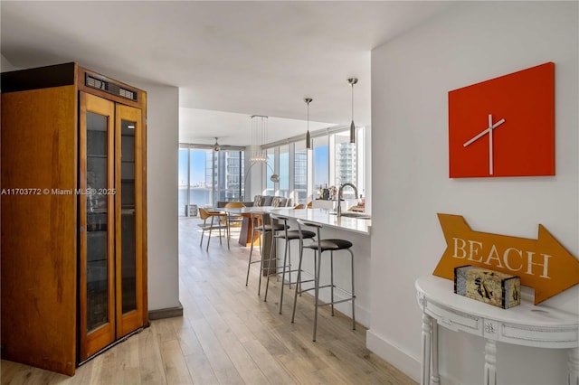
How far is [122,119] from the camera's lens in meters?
2.94

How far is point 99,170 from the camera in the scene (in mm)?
2777

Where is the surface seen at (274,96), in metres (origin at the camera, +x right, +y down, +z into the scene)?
(-0.18, -1.13, 4.00)

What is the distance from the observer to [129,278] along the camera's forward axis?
10.1 feet

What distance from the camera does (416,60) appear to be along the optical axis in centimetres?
232

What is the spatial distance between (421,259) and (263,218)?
254 centimetres

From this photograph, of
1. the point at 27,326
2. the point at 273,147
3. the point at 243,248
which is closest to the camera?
the point at 27,326

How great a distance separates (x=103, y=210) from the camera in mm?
2818

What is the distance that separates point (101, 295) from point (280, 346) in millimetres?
1535

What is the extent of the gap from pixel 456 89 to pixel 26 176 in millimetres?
3030

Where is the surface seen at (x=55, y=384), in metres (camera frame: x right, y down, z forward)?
(-1.57, 1.29, 2.29)

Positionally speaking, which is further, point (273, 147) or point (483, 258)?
point (273, 147)

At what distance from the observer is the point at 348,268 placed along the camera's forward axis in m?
3.53

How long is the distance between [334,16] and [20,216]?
2645 millimetres

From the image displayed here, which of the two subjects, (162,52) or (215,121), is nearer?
(162,52)

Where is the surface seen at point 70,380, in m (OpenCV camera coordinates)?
(-1.51, 1.29, 2.35)

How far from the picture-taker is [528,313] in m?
1.50

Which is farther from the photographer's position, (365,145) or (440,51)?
(365,145)

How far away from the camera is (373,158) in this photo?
8.83 ft

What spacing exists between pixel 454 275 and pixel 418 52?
4.83 feet

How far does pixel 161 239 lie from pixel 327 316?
190 cm

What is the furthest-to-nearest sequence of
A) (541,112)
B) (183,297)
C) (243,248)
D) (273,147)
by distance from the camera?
(273,147) → (243,248) → (183,297) → (541,112)

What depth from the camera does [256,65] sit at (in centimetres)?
299
